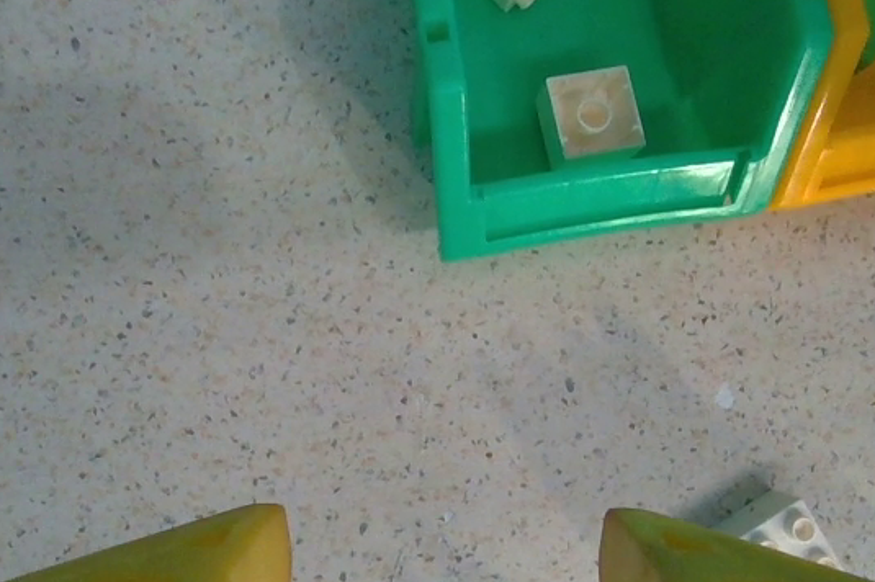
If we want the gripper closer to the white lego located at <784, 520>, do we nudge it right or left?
right
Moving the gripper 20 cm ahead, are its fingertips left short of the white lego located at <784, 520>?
no
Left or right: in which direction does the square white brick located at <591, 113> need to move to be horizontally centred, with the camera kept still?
left
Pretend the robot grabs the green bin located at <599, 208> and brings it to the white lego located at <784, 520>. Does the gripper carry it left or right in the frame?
right
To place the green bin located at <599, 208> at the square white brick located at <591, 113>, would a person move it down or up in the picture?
up
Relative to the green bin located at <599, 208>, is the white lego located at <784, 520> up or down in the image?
down
